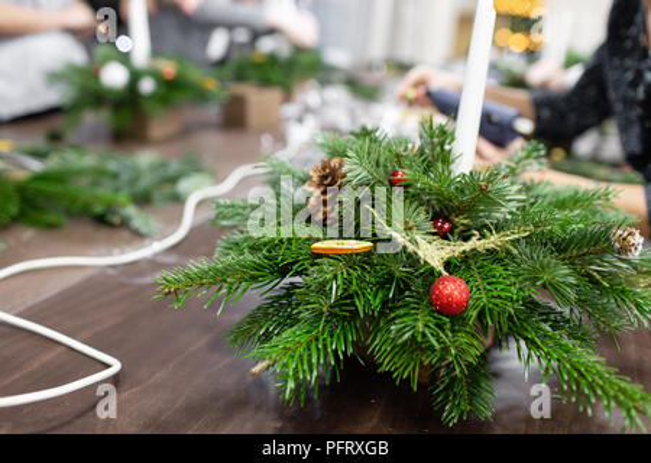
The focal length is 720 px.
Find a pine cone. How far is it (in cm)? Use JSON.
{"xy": [321, 187], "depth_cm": 63.8}
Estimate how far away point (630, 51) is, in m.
1.17
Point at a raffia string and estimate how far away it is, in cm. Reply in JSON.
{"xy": [449, 248], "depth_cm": 58.3}
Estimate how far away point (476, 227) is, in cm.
62.2
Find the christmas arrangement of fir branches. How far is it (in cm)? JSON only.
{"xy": [132, 87], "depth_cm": 151.1}
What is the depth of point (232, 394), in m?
0.60
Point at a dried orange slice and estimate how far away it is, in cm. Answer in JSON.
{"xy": [342, 246], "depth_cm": 57.6}
